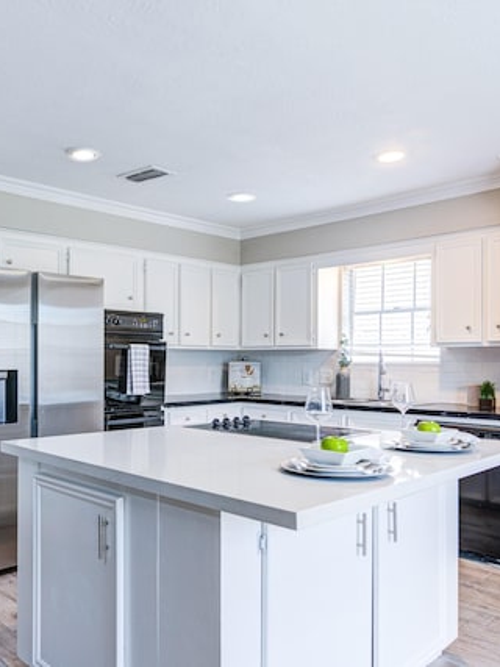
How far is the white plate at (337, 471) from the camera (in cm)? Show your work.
Endpoints: (280, 468), (394, 471)
Physical size ≈ 31.7 cm
Size in the image = √((394 − 280)² + (471 − 468)²) = 114 px
Focal length ≈ 610 px
Depth = focal length × physical size ÷ size in the image = 610 × 31.7 ÷ 114 = 169.6 cm
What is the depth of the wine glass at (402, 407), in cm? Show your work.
Endpoints: (399, 381), (402, 429)
Physical size ≈ 19.4 cm
Size in the image = √((402 − 399)² + (429 − 381)²) = 48 px
Depth = focal length × physical size ÷ size in the image = 610 × 19.4 ÷ 48 = 246.5 cm
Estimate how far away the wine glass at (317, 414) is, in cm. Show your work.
Endpoints: (317, 385), (317, 442)
Physical size ≈ 19.0 cm
Size in the image = 442 − 385 = 57 px
Depth = focal length × physical size ÷ size in the image = 610 × 19.0 ÷ 57 = 203.3 cm
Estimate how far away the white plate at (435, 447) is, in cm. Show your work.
Endpoints: (388, 448), (473, 446)
Physical size ≈ 30.5 cm
Size in the image = √((473 − 388)² + (448 − 446)²) = 85 px
Depth = focal length × physical size ÷ size in the image = 610 × 30.5 ÷ 85 = 218.9 cm
